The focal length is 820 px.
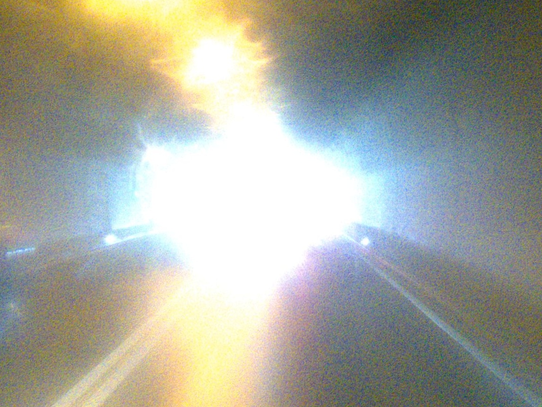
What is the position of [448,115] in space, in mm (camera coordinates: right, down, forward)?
(3982, -1886, 18158)

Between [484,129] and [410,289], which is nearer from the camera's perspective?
[410,289]

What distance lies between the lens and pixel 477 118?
1551 cm

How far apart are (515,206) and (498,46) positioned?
8.25 feet

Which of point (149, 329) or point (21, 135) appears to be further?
point (21, 135)

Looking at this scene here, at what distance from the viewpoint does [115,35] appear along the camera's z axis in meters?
18.9

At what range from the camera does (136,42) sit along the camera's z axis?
65.6ft

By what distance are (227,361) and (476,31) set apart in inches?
352

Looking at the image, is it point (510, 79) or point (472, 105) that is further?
point (472, 105)

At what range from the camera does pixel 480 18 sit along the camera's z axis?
540 inches

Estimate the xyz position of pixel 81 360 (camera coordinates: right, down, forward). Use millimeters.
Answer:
(-1589, 1256, 6933)

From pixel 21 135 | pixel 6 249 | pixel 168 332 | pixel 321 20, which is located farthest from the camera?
pixel 21 135

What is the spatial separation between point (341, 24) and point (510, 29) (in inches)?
240

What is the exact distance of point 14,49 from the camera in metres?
18.4

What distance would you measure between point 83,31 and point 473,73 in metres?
8.56

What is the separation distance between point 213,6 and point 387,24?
3839mm

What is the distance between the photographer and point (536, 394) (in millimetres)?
6348

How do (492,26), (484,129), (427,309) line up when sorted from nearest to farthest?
(427,309)
(492,26)
(484,129)

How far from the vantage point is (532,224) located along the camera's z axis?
39.7 feet

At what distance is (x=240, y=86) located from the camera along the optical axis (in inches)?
1084

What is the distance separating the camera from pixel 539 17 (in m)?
11.0

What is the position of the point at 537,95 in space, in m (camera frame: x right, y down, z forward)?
(3.89, -1.51, 11.77)

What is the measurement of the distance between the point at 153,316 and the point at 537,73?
6370 millimetres
